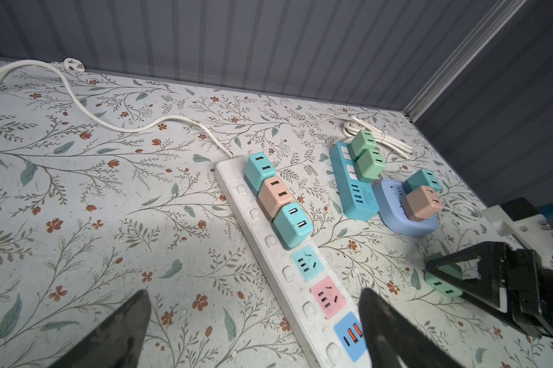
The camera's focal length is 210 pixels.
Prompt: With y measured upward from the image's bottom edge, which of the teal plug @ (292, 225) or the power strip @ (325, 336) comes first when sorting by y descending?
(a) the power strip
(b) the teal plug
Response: (b) the teal plug

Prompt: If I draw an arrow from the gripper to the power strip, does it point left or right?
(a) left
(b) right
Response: (b) right

